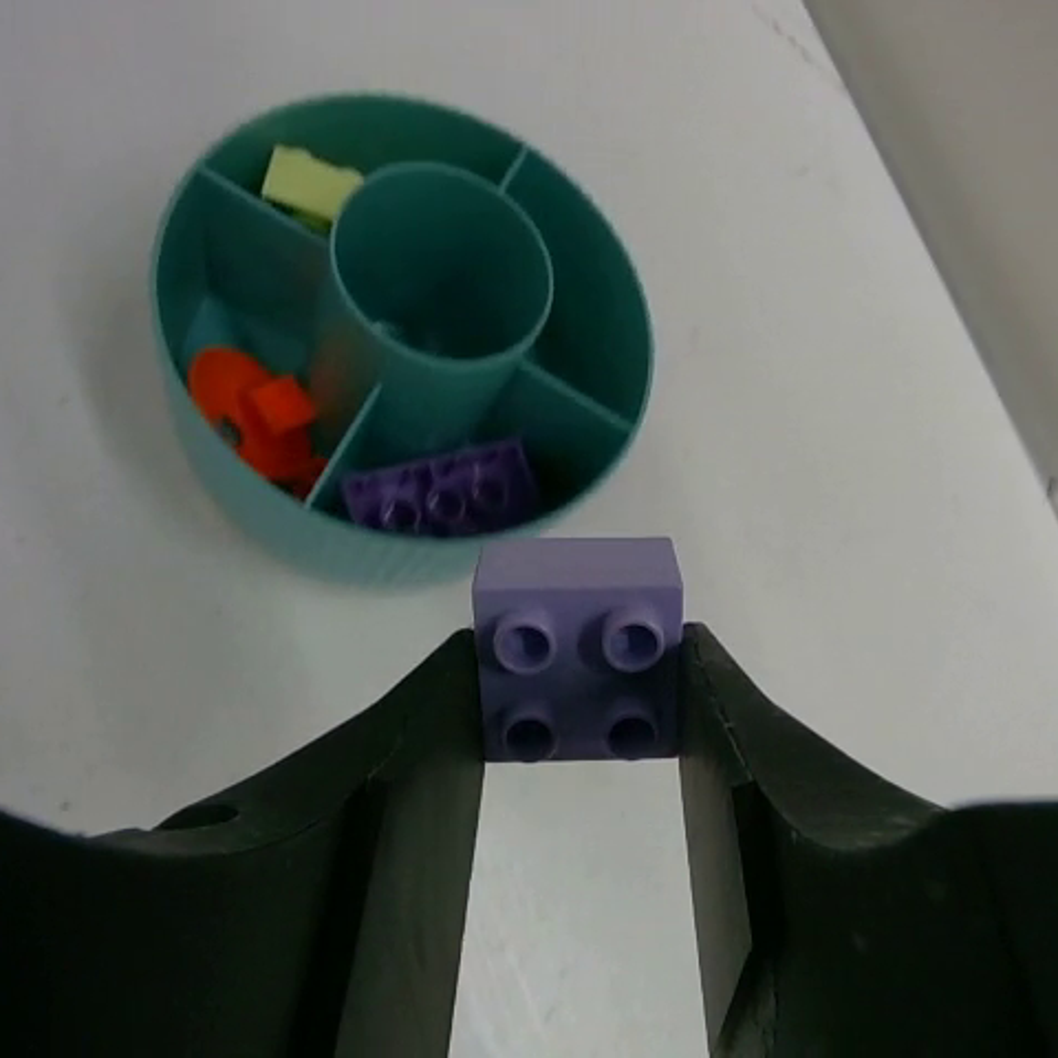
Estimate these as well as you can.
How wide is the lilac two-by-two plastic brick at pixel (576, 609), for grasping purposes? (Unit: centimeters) 3.0 centimeters
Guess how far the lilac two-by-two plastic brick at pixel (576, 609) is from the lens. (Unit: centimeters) 12.8 centimeters
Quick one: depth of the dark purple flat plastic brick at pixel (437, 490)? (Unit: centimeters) 29.1 centimeters
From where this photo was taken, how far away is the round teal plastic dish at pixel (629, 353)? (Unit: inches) 11.6 inches
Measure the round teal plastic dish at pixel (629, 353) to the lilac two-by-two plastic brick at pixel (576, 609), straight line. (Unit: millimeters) 183 millimeters
